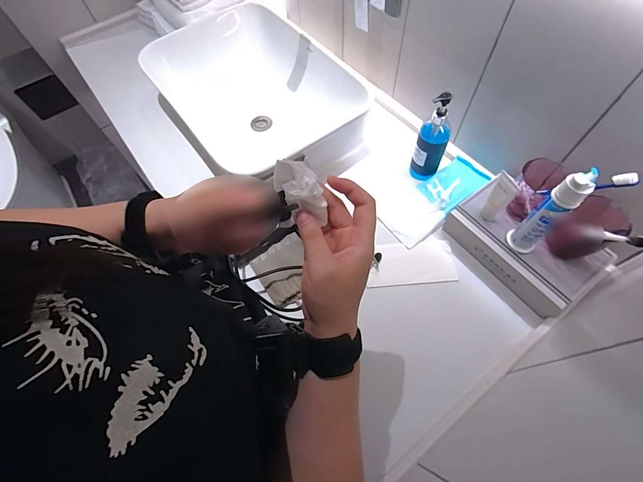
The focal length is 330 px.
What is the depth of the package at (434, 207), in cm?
69.8
